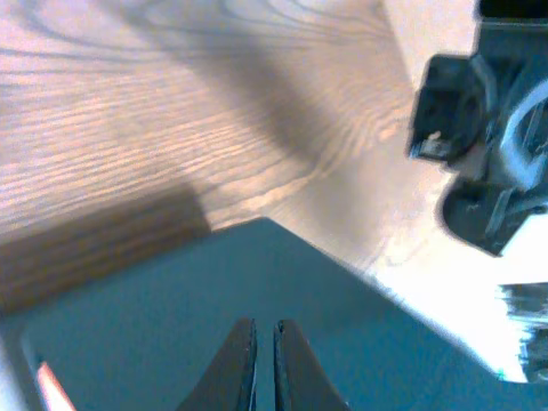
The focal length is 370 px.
what is distance of the surface at [260, 115] to the camera
(Unit: centimeters) Format: JSON
=> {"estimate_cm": 49.2}
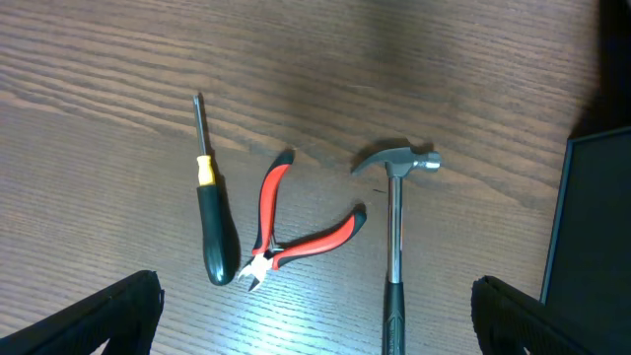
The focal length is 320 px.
what is distance of the surface at [259, 257] to the camera
(Unit: centimeters) Format: JSON
=> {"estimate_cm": 25.0}
